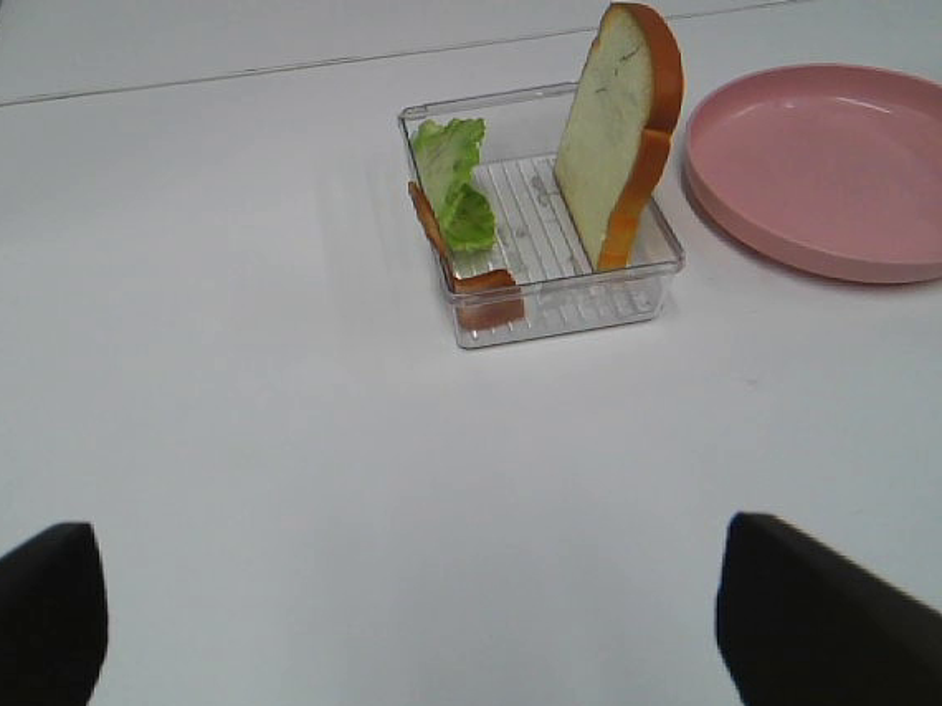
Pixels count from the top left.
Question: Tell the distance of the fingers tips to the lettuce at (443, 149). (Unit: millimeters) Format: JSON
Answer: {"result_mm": 432}

